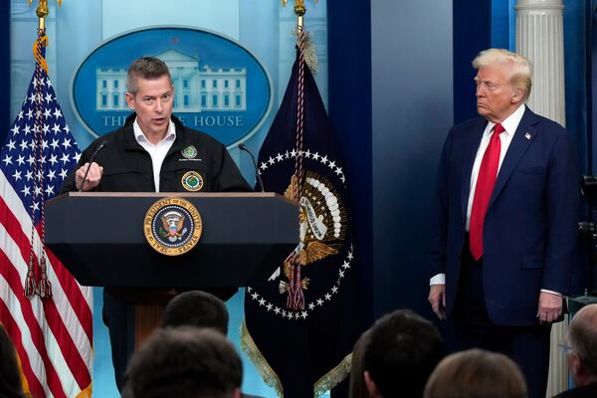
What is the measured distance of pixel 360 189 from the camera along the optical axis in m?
9.56

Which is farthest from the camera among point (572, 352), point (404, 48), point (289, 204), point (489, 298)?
point (404, 48)

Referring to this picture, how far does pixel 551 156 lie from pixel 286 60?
278cm

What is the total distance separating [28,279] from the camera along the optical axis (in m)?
9.10

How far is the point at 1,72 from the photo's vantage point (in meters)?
9.63

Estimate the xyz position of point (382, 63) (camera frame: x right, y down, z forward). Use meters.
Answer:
(0.39, -0.63, 9.21)

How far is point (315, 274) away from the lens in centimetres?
953

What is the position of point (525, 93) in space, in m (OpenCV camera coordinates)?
(0.87, -0.40, 7.63)

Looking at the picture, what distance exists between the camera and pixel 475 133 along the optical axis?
7.84 metres

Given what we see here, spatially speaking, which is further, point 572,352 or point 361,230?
point 361,230

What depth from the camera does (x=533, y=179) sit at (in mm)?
7497

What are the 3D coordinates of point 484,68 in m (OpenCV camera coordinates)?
(0.71, -0.50, 7.67)

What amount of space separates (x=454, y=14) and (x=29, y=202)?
2.25 m

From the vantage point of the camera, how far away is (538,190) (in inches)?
296

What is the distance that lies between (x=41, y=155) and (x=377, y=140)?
158 cm

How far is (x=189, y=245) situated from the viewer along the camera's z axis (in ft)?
19.6

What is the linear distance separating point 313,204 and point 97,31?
4.66 ft

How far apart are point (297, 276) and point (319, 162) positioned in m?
0.63

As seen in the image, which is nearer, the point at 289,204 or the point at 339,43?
the point at 289,204

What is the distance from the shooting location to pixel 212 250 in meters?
6.00

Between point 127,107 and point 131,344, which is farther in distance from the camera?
point 127,107

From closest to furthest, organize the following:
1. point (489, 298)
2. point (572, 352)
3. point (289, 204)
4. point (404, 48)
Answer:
point (572, 352) < point (289, 204) < point (489, 298) < point (404, 48)

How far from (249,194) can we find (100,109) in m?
3.92
